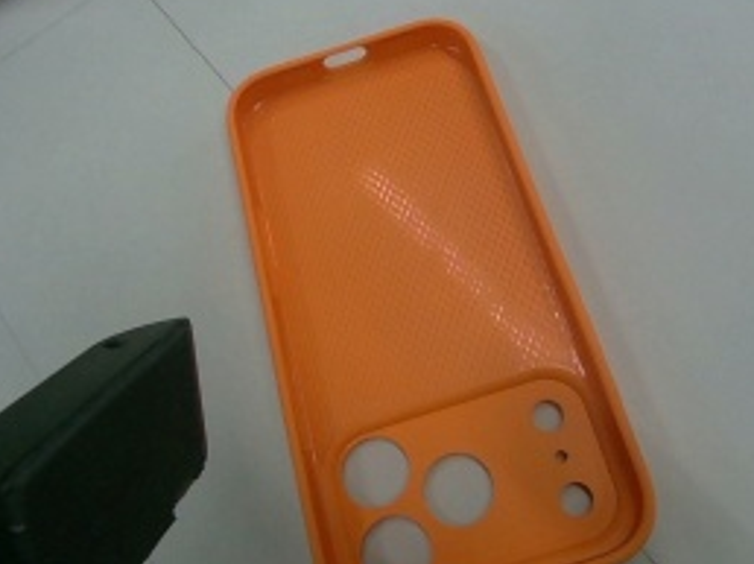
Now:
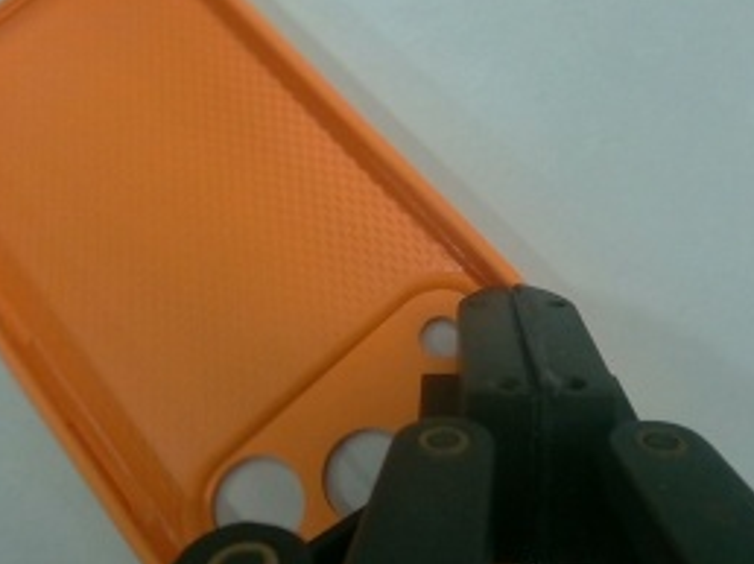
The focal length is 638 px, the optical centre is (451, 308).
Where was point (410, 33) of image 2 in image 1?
[587, 145]
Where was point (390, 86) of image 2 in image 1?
[575, 183]
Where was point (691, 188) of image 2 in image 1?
out of view
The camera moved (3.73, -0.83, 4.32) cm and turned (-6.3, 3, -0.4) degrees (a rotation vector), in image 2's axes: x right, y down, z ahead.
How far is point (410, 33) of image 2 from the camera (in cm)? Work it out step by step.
In image 1: (587, 145)
Lens distortion: small
With the camera's turn undone = (587, 145) rotated by (6.3, -3, 0.4) degrees = (558, 71)
Parallax in x = 558 - 410 = 148 px
Pixels from centre = 558 - 451 = 107 px
Depth = (focal length * move right - pixels from centre * move ahead) / parallax = (638 * 3.73 - 107 * 4.32) / 148 = (2379.74 - 462.24) / 148 = 1917.5 / 148 = 13.0 cm
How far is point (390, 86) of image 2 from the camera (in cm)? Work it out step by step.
In image 1: (575, 183)
Lens distortion: small
With the camera's turn undone = (575, 183) rotated by (6.3, -3, 0.4) degrees = (545, 110)
Parallax in x = 545 - 390 = 155 px
Pixels from centre = 545 - 451 = 94 px
Depth = (focal length * move right - pixels from centre * move ahead) / parallax = (638 * 3.73 - 94 * 4.32) / 155 = (2379.74 - 406.08) / 155 = 1973.66 / 155 = 12.7 cm
